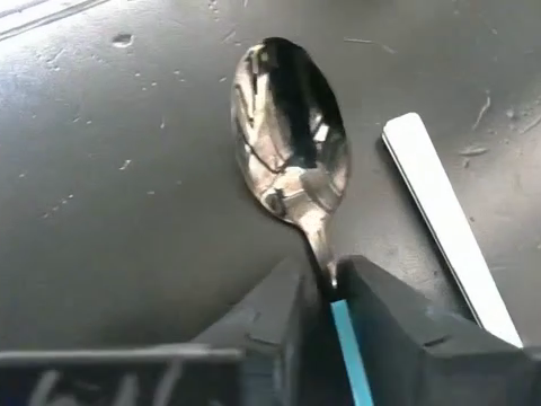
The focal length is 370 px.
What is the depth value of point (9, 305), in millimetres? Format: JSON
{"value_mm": 103}

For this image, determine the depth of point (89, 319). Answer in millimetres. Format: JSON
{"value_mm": 102}

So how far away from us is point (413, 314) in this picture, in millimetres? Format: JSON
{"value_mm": 67}

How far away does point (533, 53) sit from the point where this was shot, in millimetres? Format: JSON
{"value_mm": 115}

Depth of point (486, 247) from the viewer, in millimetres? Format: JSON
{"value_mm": 103}

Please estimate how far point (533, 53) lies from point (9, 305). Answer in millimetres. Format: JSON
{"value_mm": 176}

